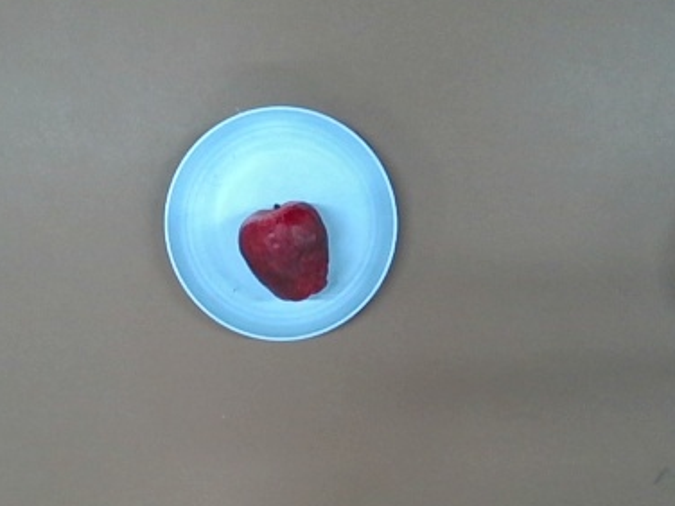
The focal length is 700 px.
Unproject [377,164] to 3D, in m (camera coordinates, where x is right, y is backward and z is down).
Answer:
(0.033, -0.599, -0.073)

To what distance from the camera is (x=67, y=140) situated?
60.7cm

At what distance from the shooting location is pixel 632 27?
61.3cm

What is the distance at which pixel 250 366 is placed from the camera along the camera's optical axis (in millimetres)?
633

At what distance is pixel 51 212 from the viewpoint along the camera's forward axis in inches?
24.13

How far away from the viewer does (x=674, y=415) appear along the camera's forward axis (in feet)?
2.130

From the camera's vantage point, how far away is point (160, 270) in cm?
62.2

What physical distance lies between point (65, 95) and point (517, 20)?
0.388m

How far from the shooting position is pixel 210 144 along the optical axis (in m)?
0.597

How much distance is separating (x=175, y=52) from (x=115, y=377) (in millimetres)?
295

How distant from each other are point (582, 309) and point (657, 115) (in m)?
0.174

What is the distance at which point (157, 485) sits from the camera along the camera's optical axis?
2.107 ft

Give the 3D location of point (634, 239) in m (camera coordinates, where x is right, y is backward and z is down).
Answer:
(0.259, -0.631, -0.010)

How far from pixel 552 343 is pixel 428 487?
0.176m

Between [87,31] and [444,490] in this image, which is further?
[444,490]

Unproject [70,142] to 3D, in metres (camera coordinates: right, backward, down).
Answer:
(-0.235, -0.608, -0.097)

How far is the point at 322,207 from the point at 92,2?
0.260 meters

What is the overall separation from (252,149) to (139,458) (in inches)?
12.15

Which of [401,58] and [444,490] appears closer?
[401,58]

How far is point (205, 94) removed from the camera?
60.7cm
